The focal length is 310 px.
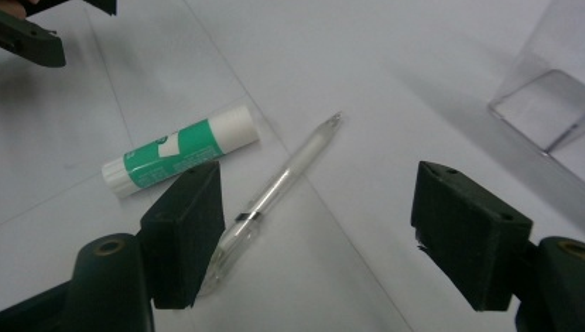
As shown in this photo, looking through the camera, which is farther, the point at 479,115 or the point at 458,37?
the point at 458,37

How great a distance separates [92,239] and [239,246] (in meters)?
0.096

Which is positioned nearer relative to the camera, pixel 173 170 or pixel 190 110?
pixel 173 170

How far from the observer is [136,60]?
269mm

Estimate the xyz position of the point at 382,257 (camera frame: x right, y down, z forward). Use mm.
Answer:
(47, 48, 159)

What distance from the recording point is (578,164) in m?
0.161

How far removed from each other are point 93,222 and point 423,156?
0.691 feet

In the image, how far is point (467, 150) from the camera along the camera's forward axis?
0.593 feet

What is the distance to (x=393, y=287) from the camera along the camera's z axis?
0.152 m

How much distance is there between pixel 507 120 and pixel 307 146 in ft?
0.396

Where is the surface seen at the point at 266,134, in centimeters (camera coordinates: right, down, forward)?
(-1.8, -2.1, 20.8)

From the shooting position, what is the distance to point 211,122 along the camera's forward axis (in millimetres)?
188

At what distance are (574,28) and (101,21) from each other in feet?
1.205

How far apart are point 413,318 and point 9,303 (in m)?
0.224

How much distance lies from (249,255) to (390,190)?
88 mm

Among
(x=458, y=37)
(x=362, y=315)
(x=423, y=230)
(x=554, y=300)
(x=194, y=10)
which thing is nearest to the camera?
(x=554, y=300)

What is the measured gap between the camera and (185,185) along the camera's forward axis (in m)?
0.084

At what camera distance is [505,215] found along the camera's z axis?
69mm

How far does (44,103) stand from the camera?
0.843 ft

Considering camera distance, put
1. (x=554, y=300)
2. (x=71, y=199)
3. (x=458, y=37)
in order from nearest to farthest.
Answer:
(x=554, y=300) < (x=71, y=199) < (x=458, y=37)

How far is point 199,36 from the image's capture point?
0.273 meters

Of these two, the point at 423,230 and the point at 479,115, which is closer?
the point at 423,230

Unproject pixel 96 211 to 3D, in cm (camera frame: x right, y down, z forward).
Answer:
(-12.9, 3.0, 19.9)
